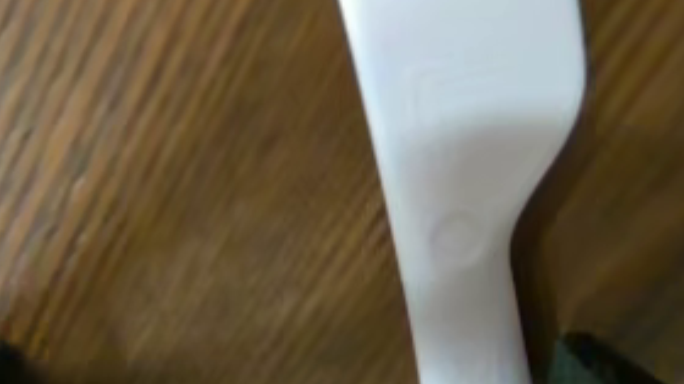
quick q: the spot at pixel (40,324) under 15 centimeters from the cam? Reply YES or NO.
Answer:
YES.
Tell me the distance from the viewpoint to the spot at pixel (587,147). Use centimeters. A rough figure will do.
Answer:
I'd estimate 9 centimeters.
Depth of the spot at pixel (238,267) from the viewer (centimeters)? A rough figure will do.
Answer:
Roughly 9 centimeters from the viewpoint.
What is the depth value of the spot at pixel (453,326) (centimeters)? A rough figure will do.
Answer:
The depth is 10 centimeters.
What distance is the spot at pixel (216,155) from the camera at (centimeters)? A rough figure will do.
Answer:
Maybe 8 centimeters.
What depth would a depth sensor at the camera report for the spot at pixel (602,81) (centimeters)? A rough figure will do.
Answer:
Looks like 8 centimeters.
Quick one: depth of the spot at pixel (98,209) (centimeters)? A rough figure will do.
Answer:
I'd estimate 9 centimeters.
